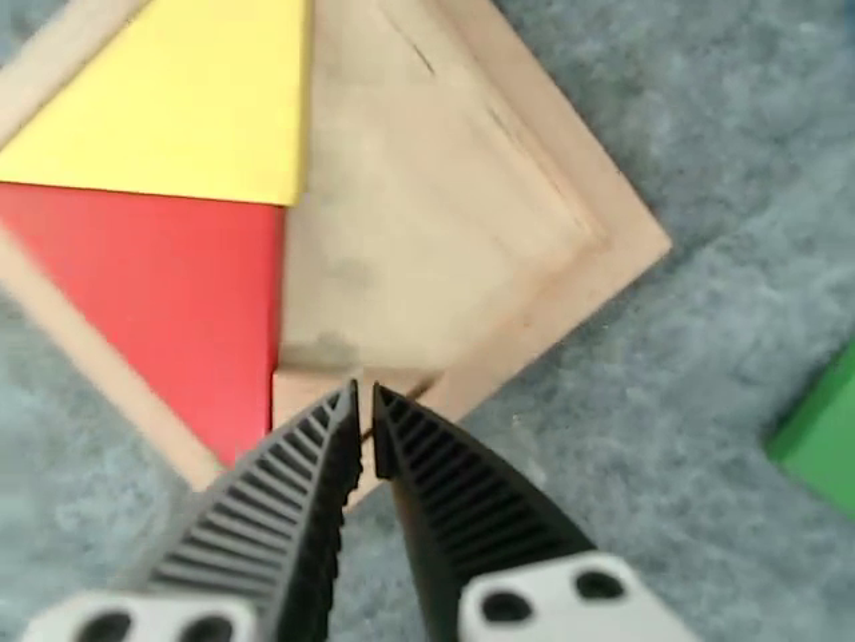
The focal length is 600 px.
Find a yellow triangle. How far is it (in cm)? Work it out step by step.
Position in the image: (189, 107)
Edges: (62, 92), (304, 102)
Size in pixels = sqrt((304 - 62)^2 + (102 - 92)^2) = 242 px
Actual size ≈ 5.2 cm
Distance = focal length * actual size / size in pixels = 600 * 5.2 / 242 = 12.9 cm
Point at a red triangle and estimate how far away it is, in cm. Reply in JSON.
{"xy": [170, 274], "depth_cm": 13.5}
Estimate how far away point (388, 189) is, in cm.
13.9
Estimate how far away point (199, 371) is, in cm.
13.8
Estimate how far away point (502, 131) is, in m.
0.135
